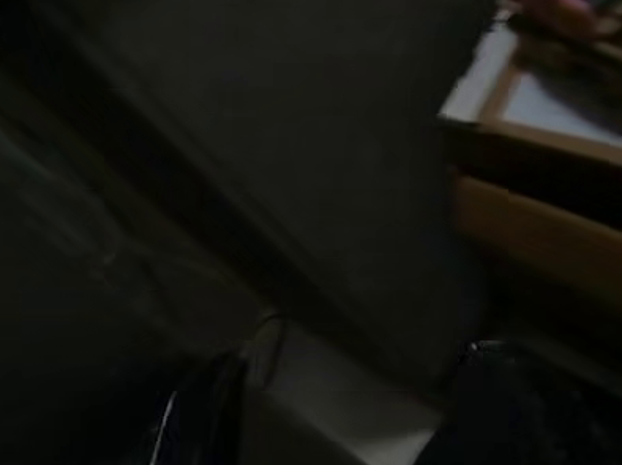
sensor-to-spot at 291,349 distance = 884 mm
measured distance the spot at 554,216 to the spot at 316,268 = 241 mm
larger camera distance the spot at 554,216 or the spot at 16,260 = the spot at 554,216
the spot at 127,405 distance from lens = 92 mm
z offset the spot at 316,268 from the spot at 82,312 = 562 mm
